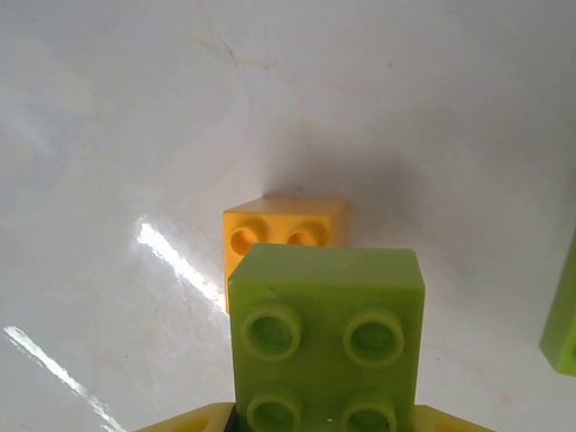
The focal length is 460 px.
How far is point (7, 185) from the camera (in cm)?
18.5
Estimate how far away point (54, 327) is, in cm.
19.8
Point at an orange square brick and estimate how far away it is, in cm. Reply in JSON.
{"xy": [265, 219], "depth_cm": 13.3}
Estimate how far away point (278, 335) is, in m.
0.076
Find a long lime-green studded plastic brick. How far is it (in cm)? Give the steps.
Location: (328, 319)
Opposite edges: (236, 392), (413, 392)
Span in the image = 413 - 236 = 177 px
Real span ≈ 3.0 cm
Depth = focal length * real span / span in the image = 460 * 3.0 / 177 = 7.8 cm
